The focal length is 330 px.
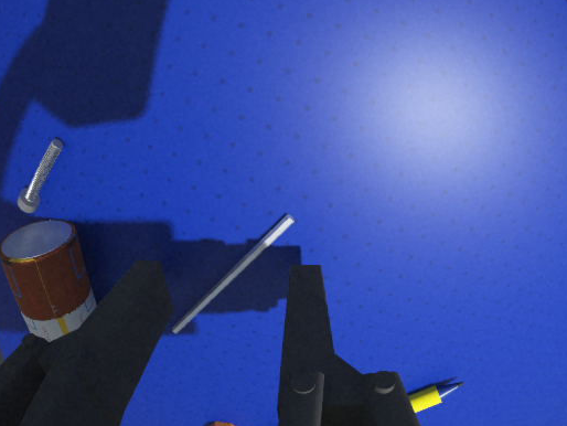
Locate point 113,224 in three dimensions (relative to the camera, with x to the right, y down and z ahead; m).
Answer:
(-0.064, 0.004, 0.110)

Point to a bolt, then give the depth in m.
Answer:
(30,194), 0.100 m

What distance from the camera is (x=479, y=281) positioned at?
0.113 meters

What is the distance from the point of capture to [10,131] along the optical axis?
0.319ft

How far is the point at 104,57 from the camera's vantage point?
0.087m

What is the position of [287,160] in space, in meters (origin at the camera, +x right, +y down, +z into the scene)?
(0.001, -0.016, 0.098)

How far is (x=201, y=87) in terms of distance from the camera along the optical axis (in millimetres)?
90

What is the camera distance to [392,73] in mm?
86

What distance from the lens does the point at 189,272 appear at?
0.381ft

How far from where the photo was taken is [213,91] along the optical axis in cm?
9.1

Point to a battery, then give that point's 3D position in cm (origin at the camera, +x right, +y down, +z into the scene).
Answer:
[47, 277], at (-7.9, 2.2, 8.9)

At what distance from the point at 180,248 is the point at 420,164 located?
0.284ft

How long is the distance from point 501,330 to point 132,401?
0.204m

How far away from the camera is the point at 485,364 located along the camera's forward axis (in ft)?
0.441

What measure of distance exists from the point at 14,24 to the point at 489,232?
7.82 inches
